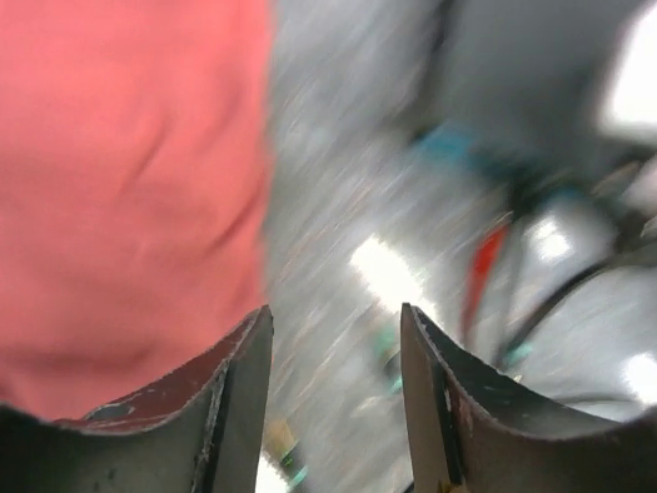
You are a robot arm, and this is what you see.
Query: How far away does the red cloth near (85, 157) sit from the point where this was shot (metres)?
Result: about 0.238 metres
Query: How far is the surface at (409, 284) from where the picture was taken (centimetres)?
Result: about 31.5 centimetres
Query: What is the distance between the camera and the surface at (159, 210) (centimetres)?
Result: about 24.8 centimetres
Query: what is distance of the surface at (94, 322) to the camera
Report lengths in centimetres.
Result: about 24.6 centimetres
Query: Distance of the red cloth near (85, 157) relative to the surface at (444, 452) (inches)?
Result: about 8.7 inches
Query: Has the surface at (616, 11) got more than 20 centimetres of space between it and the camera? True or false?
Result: true
